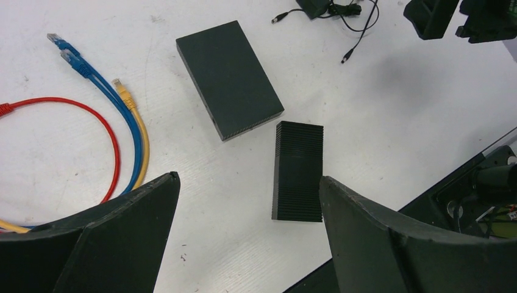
The ribbed black box located at (299,154) on the left side of the tool? True or false?
Answer: False
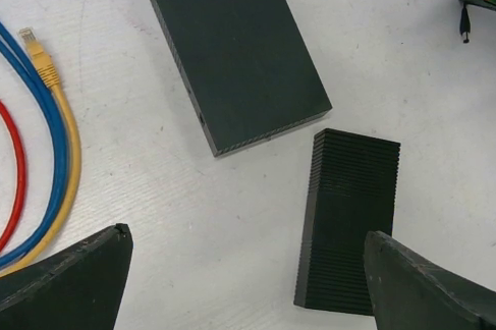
The ribbed black box located at (353,161) on the left side of the tool? True or false?
Answer: False
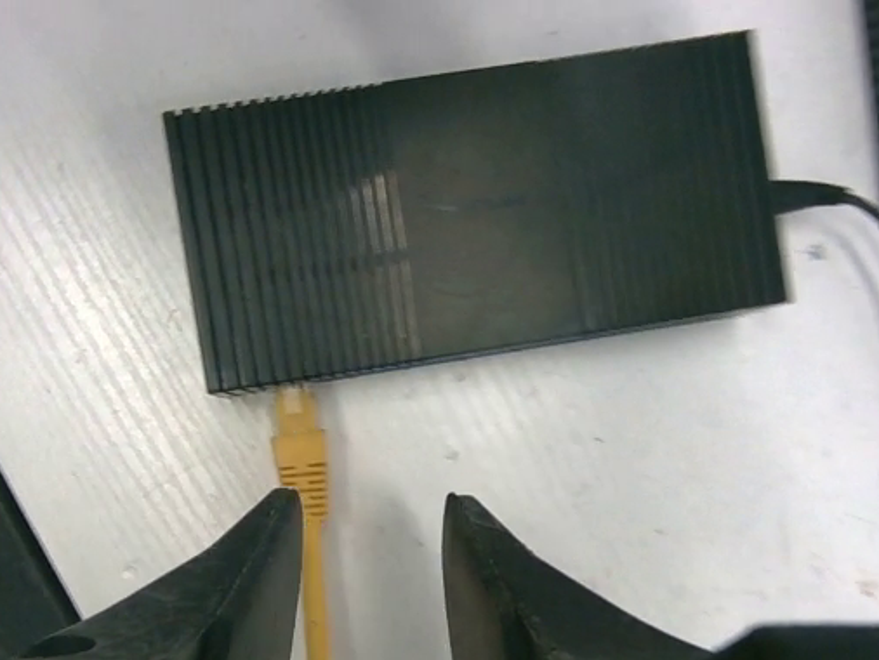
The large power adapter located at (449,216) on the left side of the tool? True or false?
Answer: False
